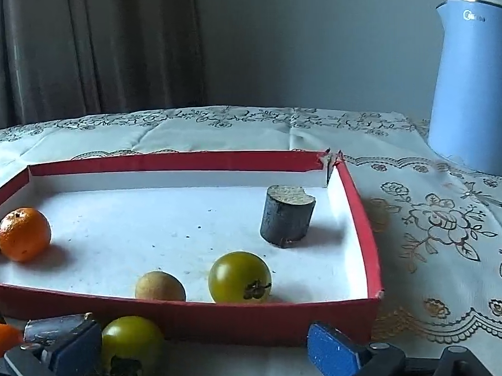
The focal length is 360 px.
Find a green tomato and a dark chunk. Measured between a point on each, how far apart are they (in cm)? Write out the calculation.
Green tomato: pixel (239, 278), depth ≈ 18.3 cm
Dark chunk: pixel (287, 216), depth ≈ 23.6 cm
Difference in the image plane ≈ 5.2 cm
Depth difference = 23.6 - 18.3 = 5.3 cm
Total distance = √(difference in the image plane² + depth difference²) = √(5.2² + 5.3²) = 7.4 cm
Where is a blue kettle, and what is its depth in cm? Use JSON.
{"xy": [496, 89], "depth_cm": 29.8}
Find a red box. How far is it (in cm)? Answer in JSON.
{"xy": [160, 310], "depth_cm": 16.6}
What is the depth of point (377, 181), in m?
0.33
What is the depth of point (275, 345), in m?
0.17
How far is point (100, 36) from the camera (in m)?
0.88
